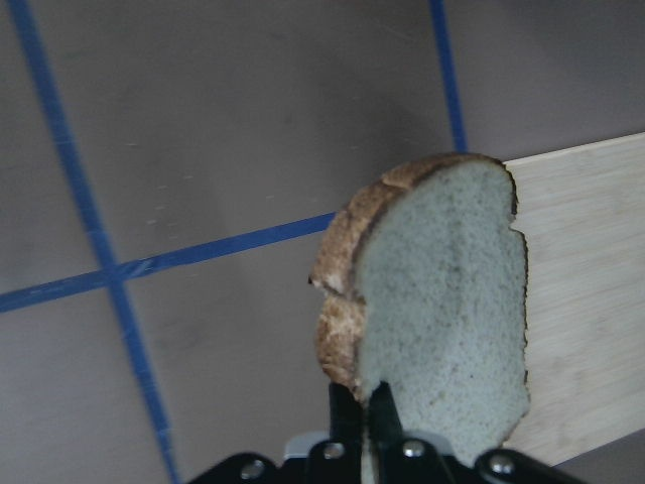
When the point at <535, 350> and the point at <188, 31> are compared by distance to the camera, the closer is the point at <188, 31>.
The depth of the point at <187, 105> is two hundred sixty-six millimetres.
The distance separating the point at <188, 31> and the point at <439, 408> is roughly two hundred thirty-one millimetres.
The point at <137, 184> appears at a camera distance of two hundred sixty-five millimetres.
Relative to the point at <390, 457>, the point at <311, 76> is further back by one hundred seventy-one millimetres.
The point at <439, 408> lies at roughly one hundred seventy millimetres from the camera.
